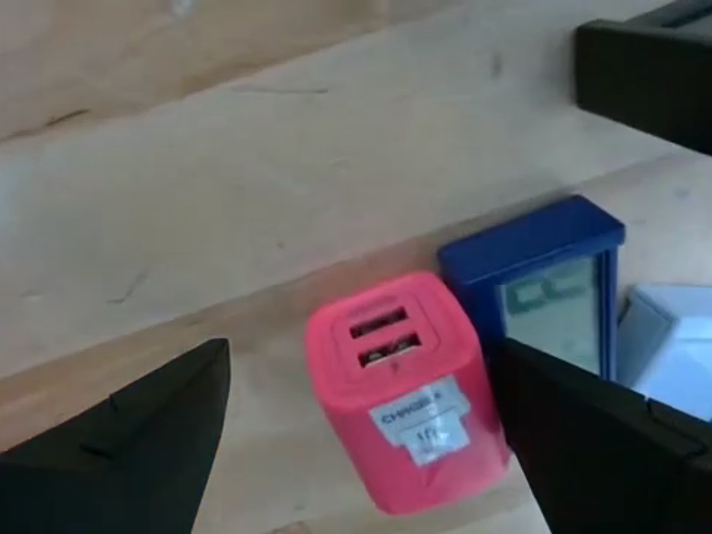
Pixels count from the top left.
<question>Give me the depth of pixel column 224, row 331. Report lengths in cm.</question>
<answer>10 cm</answer>
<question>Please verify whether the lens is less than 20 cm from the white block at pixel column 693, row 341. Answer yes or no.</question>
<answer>yes</answer>
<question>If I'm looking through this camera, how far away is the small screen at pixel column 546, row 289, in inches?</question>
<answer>4 in</answer>
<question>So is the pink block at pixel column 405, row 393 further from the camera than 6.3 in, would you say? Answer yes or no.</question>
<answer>no</answer>
